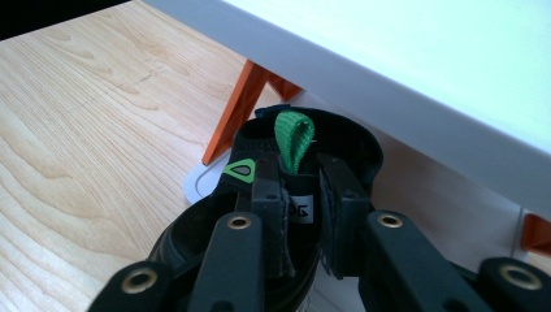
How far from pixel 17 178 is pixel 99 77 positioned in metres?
0.131

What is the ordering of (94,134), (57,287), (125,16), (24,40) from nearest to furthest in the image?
(57,287) < (94,134) < (24,40) < (125,16)

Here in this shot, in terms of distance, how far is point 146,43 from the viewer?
34.7 centimetres

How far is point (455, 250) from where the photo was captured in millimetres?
213

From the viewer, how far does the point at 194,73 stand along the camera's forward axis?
1.056 ft

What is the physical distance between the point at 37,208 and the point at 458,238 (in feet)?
1.056

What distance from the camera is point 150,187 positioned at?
229 mm

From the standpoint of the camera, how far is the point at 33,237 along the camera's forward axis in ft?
0.644

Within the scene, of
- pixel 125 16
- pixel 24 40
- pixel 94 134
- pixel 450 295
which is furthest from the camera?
pixel 125 16

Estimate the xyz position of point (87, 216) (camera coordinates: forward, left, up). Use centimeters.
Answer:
(21.0, 14.0, -4.5)

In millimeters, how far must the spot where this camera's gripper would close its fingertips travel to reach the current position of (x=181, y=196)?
145

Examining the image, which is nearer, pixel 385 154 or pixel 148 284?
pixel 148 284

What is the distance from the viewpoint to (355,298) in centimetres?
18.5

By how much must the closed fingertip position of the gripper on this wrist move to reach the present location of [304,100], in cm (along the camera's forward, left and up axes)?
(18.4, -2.2, 6.4)

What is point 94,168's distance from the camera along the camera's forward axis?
0.770ft

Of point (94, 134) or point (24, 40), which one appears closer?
point (94, 134)

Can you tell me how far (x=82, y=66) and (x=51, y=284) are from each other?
9.11 inches

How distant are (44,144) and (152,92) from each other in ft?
0.344

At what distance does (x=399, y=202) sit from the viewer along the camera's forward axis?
0.235 m

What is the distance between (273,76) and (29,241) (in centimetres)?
21.5

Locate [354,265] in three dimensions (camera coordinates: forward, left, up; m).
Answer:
(0.072, -0.020, -0.028)

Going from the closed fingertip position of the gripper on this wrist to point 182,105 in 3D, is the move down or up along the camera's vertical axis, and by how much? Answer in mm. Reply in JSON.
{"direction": "up", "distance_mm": 58}

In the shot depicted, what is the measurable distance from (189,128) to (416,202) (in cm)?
21.5

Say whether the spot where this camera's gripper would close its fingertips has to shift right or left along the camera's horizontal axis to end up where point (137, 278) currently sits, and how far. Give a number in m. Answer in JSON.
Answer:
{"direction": "left", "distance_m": 0.035}

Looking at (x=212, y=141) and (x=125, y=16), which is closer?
(x=212, y=141)

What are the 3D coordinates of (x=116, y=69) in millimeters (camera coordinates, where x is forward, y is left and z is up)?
(312, 176, 96)

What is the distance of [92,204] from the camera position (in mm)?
215
